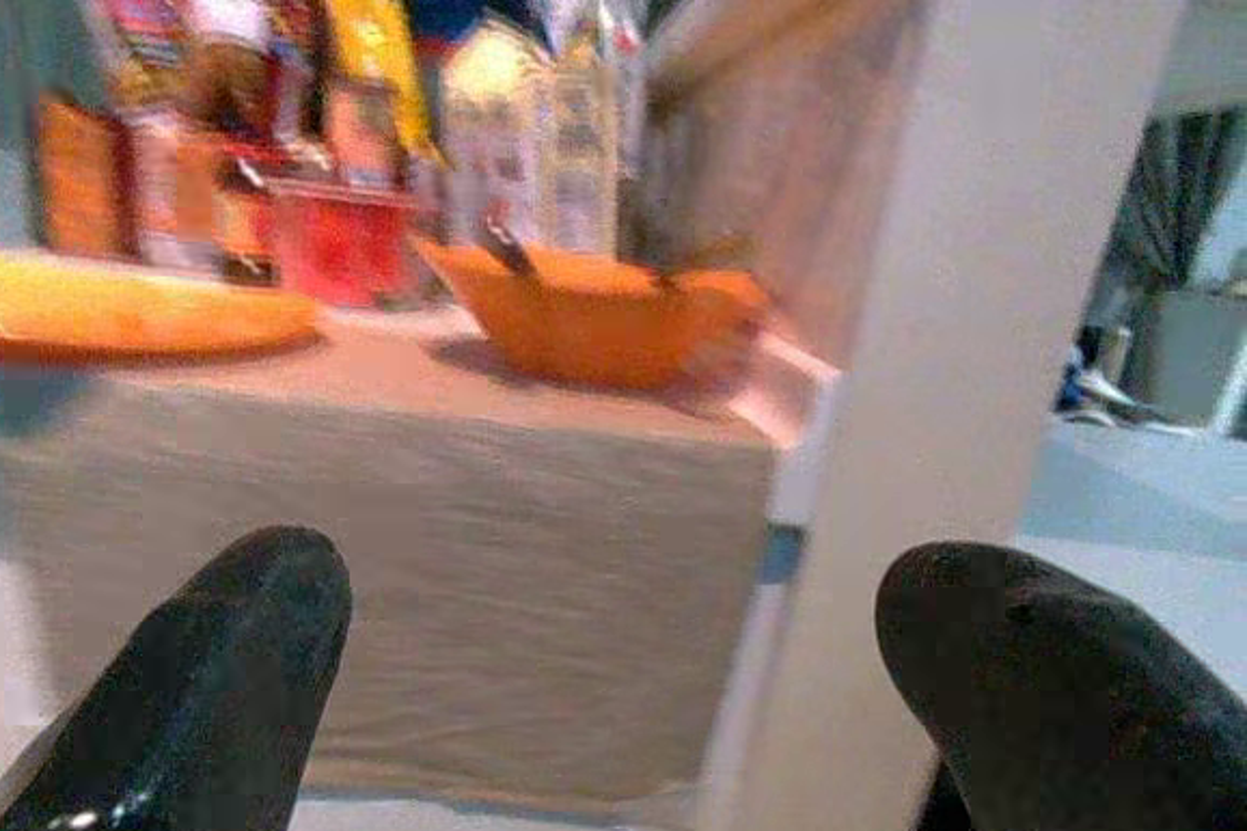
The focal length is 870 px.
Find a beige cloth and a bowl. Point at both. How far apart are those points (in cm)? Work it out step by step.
Beige cloth: pixel (549, 545), depth ≈ 38.4 cm
Bowl: pixel (572, 329), depth ≈ 41.7 cm
Difference in the image plane ≈ 10.3 cm
Depth difference = 41.7 - 38.4 = 3.3 cm
Total distance = √(difference in the image plane² + depth difference²) = √(10.3² + 3.3²) = 10.8 cm
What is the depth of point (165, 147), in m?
0.711
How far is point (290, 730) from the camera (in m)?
0.084
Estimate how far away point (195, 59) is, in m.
0.695
